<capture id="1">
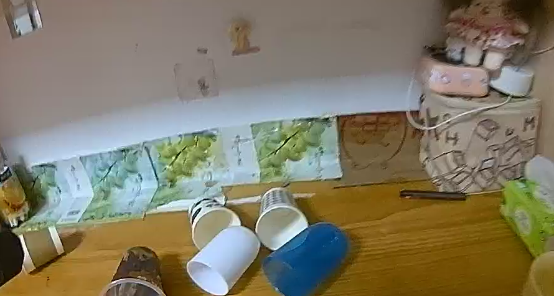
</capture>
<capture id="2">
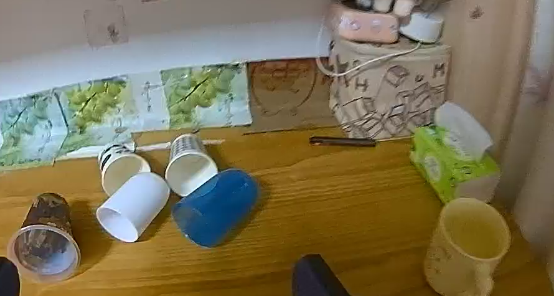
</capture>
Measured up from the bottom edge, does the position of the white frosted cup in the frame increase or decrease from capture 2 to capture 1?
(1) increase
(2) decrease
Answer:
(2)
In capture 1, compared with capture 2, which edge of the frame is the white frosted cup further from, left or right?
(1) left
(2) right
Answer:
(1)
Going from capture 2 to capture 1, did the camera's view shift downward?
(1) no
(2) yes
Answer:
(1)
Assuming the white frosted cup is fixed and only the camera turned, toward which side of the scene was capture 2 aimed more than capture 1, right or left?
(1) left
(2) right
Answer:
(2)
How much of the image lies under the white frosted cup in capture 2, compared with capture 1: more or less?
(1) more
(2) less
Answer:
(1)
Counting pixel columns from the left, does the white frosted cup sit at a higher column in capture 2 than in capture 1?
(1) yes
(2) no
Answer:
(2)
